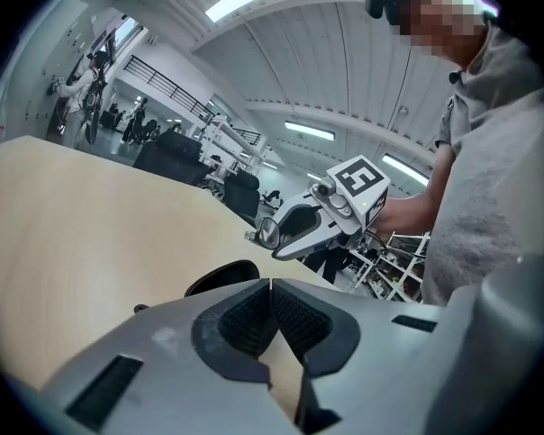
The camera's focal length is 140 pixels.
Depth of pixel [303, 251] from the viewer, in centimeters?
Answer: The camera is 18.7 centimeters from pixel [303, 251].
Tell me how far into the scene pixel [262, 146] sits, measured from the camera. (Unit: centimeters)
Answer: Estimated at 418.0 centimeters.
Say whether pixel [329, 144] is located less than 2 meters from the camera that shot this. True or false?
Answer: false
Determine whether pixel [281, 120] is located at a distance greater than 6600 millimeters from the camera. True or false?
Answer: false
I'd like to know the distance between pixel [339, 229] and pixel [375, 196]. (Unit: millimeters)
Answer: The distance is about 64 millimeters.
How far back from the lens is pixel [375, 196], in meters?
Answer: 0.145 meters from the camera.
